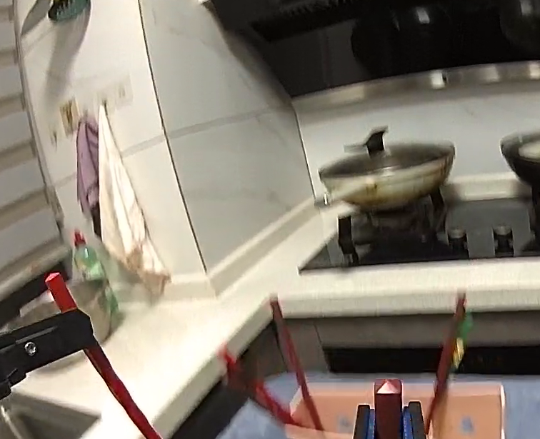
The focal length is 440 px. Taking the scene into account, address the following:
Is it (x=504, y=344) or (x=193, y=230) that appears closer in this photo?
(x=504, y=344)

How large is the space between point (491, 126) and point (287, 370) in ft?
2.746

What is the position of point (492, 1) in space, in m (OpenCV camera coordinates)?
(0.466, -0.540, 0.857)

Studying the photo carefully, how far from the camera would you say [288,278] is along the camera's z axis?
935 mm

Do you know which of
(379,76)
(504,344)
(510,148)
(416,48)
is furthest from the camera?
(379,76)

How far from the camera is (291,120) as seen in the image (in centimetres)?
133.8

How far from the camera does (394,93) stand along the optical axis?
1205 mm

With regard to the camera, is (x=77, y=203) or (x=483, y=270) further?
(x=77, y=203)

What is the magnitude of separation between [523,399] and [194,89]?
0.881m

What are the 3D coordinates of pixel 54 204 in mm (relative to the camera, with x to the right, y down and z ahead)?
(-610, -69, 1143)

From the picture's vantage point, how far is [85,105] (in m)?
0.977

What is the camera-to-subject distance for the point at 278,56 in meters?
1.173

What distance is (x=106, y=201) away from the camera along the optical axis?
95.5cm

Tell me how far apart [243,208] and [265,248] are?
12.1 centimetres

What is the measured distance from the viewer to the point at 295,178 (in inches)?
52.52

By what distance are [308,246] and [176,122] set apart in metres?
0.450

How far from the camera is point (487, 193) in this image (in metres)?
1.122

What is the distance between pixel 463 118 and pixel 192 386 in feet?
3.185

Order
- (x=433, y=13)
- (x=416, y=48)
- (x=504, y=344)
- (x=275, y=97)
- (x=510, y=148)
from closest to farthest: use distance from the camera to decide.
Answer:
(x=504, y=344)
(x=510, y=148)
(x=433, y=13)
(x=416, y=48)
(x=275, y=97)

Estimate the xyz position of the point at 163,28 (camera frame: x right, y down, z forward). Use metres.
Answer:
(-0.252, -0.417, 0.889)

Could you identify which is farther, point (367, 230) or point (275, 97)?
point (275, 97)

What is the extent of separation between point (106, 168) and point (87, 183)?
0.212ft

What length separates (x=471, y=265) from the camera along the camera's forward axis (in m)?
0.744
